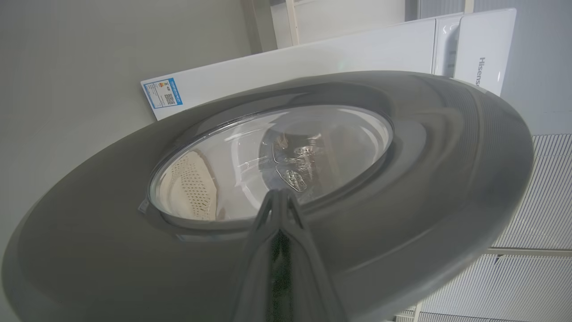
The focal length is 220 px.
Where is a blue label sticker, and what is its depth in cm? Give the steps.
Location: (163, 93)
Edges: (159, 80), (165, 107)
Span in pixels = sqrt((165 - 159)^2 + (107 - 80)^2) = 28 px
Real span: about 6.9 cm
Distance = focal length * real span / span in pixels = 220 * 6.9 / 28 = 54.2 cm
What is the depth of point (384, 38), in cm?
35.2
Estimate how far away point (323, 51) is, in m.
0.390
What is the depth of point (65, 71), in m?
0.408
